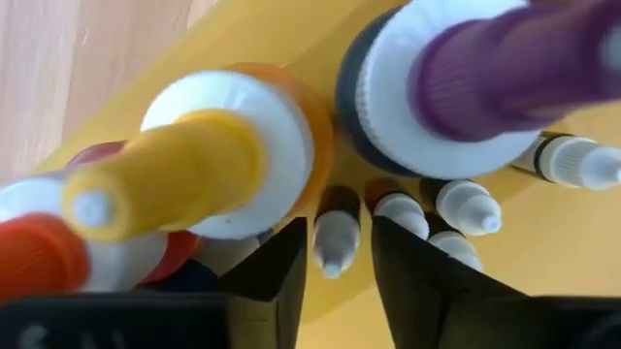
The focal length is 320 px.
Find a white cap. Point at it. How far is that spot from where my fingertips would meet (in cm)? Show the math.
Where the fingertips would meet: at (342, 232), depth: about 11.0 cm
White cap: at (469, 208), depth: about 10.8 cm
Forward = object depth - fingertip depth = 10.8 - 11.0 = -0.2 cm
Right of the fingertips: about 4.4 cm
Down from the fingertips: about -0.8 cm
Distance = sqrt(forward^2 + right^2 + down^2) = sqrt((-0.2)^2 + 4.4^2 + (-0.8)^2) = 4.5 cm
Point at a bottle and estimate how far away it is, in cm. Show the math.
Position in the image: (566, 159)
Opposite edges: (563, 185), (574, 136)
Apparent span = sqrt((574 - 563)^2 + (185 - 136)^2) = 50 px
Physical span: about 1.7 cm
Distance from the camera = focal length * physical span / apparent span = 320 * 1.7 / 50 = 10.9 cm
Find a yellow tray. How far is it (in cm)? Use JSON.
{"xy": [550, 255], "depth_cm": 14.8}
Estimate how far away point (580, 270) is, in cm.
14.8
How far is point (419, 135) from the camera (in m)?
0.047
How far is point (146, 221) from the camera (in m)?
0.037
